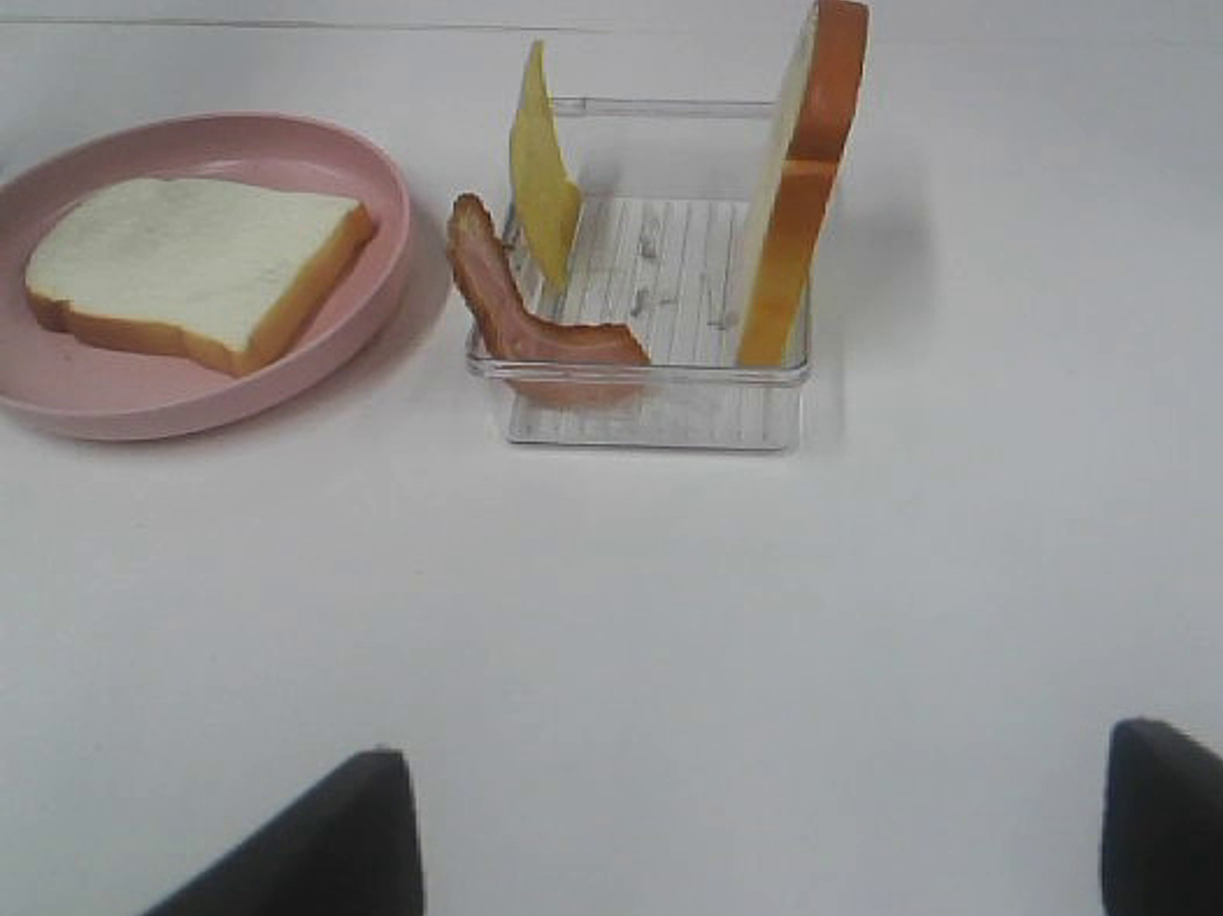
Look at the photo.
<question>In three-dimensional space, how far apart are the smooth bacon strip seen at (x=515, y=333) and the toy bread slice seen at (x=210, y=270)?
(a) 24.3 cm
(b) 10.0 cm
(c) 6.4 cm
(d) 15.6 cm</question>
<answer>d</answer>
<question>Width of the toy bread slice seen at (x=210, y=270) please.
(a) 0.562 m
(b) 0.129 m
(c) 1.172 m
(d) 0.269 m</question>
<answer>b</answer>
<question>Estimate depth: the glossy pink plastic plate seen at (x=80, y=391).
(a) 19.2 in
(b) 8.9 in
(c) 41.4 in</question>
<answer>a</answer>
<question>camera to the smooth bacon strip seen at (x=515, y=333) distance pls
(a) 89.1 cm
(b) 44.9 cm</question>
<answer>b</answer>
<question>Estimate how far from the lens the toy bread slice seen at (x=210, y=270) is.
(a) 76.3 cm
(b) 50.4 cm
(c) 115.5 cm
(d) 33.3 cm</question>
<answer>b</answer>
